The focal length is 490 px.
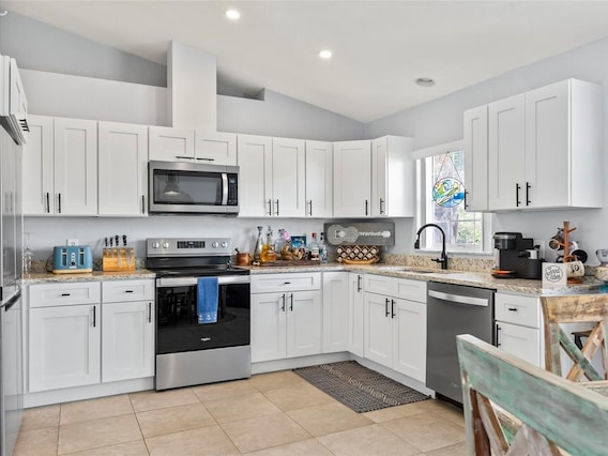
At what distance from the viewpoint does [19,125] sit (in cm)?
274

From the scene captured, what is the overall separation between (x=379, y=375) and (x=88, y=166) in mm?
2963

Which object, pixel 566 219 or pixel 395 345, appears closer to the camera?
pixel 566 219

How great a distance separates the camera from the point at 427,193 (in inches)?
181

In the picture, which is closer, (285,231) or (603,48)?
(603,48)

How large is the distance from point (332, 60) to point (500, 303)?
2.38 metres

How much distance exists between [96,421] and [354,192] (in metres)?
2.90

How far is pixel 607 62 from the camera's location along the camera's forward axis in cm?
302

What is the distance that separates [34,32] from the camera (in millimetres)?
4234

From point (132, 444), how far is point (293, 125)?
338 cm

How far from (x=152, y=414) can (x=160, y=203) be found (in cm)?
168

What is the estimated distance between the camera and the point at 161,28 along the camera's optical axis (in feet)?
13.4

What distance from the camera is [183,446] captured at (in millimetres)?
2834

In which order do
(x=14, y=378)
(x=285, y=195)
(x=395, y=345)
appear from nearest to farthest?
1. (x=14, y=378)
2. (x=395, y=345)
3. (x=285, y=195)

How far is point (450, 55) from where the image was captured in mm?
3609

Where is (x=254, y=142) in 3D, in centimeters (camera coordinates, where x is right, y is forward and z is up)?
(-46, 456, 79)

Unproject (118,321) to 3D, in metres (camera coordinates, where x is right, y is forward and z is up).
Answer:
(-1.42, 3.74, -0.71)

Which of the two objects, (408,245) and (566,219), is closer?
(566,219)

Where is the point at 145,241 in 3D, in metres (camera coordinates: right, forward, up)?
(-1.44, 4.45, -0.12)

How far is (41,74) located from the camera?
4131 mm

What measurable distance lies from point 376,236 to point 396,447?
242 cm

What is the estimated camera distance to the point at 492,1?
2.86 metres

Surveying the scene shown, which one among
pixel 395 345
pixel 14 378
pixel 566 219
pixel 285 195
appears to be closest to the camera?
pixel 14 378
